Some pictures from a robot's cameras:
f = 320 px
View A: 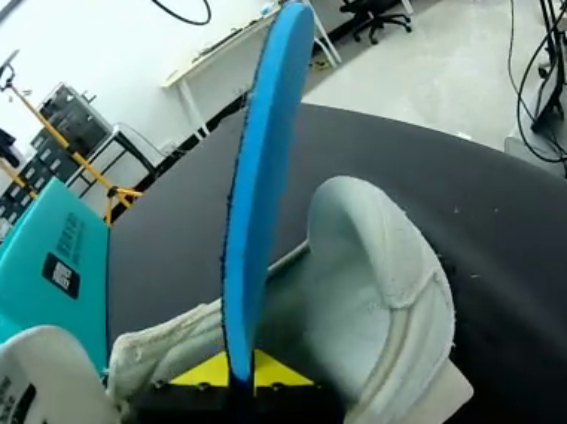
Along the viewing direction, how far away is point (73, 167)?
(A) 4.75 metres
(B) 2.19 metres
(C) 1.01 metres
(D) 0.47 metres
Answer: B
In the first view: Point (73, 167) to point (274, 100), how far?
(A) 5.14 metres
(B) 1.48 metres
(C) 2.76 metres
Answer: C
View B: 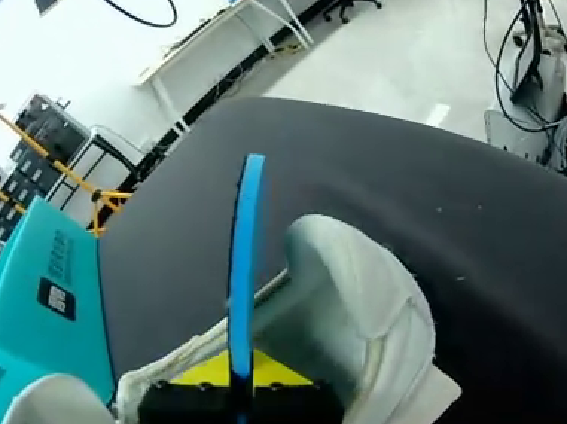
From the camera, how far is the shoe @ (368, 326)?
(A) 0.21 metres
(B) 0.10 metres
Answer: B
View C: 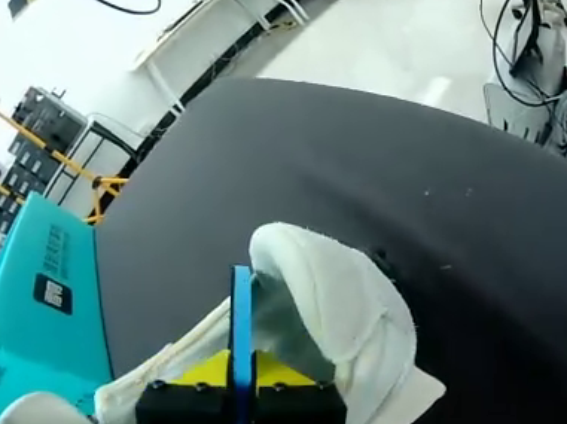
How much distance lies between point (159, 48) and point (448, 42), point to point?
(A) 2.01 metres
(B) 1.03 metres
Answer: A
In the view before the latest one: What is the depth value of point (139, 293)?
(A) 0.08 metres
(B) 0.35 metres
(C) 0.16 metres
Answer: B
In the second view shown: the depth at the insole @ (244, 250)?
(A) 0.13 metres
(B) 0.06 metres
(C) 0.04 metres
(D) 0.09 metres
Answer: D
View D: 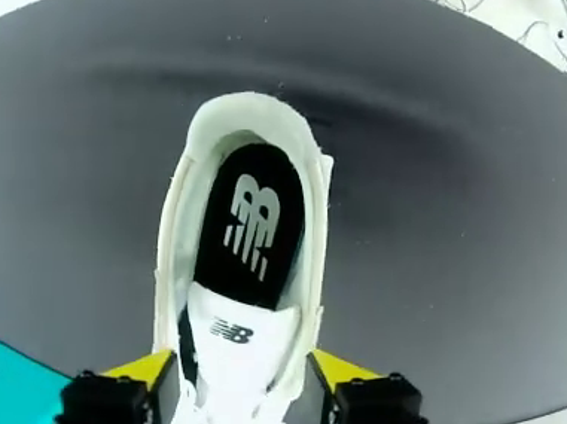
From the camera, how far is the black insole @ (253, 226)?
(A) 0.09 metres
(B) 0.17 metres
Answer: B
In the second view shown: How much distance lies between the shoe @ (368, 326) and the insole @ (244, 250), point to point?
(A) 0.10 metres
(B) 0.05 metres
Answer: B
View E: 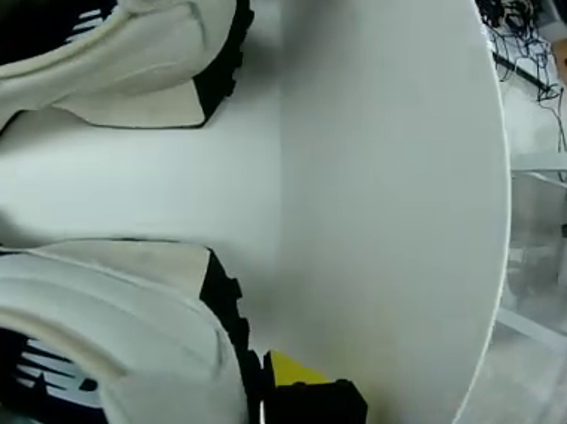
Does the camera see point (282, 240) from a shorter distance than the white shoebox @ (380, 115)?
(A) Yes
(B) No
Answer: B
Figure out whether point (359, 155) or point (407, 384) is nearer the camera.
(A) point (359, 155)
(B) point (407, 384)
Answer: B
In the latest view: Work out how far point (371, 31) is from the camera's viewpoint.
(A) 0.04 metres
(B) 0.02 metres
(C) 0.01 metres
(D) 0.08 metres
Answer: D
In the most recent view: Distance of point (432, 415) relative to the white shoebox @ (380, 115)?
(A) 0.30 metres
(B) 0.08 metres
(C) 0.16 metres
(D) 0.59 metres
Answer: B
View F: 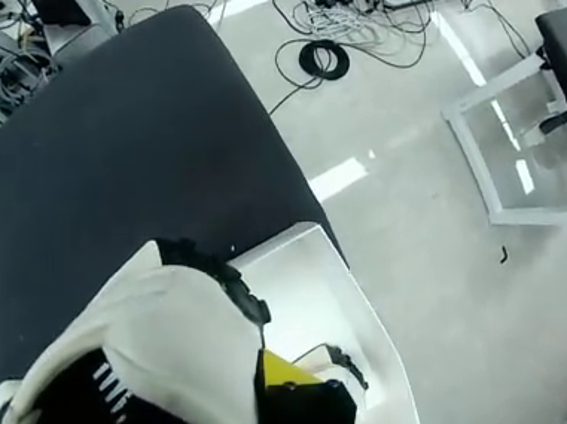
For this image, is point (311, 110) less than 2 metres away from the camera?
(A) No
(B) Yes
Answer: B
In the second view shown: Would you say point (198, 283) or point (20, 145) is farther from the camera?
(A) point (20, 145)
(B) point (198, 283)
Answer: A
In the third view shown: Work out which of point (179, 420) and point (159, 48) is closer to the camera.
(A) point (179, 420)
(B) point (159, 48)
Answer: A
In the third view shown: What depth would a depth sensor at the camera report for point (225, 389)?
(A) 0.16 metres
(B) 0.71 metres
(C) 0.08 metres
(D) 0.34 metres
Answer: C
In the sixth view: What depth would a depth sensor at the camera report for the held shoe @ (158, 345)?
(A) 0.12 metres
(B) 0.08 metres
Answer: B
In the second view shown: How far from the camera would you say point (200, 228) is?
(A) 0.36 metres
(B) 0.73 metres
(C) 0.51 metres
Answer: A
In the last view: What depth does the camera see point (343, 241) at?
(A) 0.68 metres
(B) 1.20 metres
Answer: B
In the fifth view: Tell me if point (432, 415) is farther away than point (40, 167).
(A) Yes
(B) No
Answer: B
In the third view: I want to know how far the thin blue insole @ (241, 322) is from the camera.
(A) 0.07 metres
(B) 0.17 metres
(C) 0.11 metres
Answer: C
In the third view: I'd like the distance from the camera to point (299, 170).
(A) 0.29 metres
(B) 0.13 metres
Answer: A
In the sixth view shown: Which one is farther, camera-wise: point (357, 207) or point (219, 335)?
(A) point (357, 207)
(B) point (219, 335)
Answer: A
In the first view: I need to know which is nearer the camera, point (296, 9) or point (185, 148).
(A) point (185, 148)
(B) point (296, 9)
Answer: B
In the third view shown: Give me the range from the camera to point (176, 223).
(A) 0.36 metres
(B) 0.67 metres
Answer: A
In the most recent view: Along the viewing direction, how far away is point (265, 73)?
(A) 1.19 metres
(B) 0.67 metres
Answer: A
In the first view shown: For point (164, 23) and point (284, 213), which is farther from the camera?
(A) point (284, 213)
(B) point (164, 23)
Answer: B
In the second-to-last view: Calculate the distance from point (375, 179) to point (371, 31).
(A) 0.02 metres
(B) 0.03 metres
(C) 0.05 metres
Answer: C
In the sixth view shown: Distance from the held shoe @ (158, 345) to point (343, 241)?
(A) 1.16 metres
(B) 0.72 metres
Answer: A
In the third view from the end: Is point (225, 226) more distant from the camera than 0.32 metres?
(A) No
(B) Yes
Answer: A
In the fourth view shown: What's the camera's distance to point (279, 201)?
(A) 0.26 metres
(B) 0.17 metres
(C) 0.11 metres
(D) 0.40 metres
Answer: B
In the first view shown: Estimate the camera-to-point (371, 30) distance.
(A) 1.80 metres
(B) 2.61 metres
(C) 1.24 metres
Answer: B
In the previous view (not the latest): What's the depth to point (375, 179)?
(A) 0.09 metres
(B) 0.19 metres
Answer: A
